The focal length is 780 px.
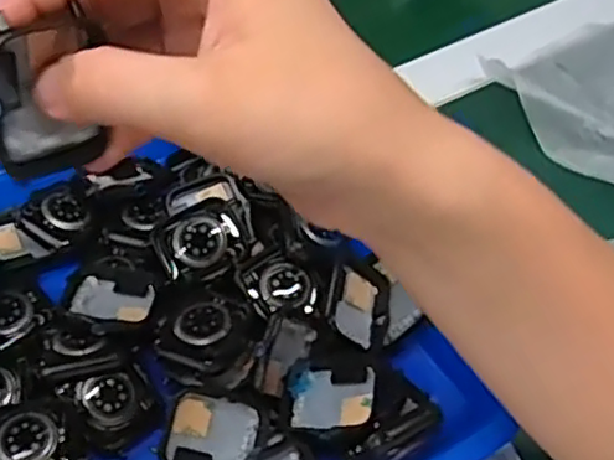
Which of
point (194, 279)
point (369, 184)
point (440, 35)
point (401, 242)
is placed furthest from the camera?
point (440, 35)

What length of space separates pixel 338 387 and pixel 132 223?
0.426 feet

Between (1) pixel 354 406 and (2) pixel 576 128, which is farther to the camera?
(2) pixel 576 128

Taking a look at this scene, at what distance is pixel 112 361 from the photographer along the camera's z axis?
0.33 metres

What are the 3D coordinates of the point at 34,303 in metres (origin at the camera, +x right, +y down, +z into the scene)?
(-0.128, 0.034, 0.356)

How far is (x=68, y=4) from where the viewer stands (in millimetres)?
215

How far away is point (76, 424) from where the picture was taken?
1.015 feet

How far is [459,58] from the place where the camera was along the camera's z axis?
523 mm

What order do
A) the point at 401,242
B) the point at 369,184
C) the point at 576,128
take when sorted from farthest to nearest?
the point at 576,128, the point at 401,242, the point at 369,184

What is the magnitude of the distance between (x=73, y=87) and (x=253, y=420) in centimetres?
17.6

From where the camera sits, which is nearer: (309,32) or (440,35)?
(309,32)

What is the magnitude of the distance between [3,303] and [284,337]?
0.13 metres

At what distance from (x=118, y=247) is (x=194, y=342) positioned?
7.5 centimetres

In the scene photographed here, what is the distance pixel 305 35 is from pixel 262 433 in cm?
17.7

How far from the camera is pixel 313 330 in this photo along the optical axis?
1.163ft

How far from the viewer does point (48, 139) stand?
22.7 cm

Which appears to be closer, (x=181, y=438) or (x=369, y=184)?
(x=369, y=184)

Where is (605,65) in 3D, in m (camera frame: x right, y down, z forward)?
(0.183, -0.101, 0.513)

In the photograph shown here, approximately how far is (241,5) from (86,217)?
0.670 ft

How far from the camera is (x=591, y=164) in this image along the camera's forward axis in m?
0.47

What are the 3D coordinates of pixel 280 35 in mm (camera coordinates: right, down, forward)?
(-7, -50, 210)

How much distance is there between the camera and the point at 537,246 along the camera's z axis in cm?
24.4

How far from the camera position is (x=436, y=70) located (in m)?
0.53
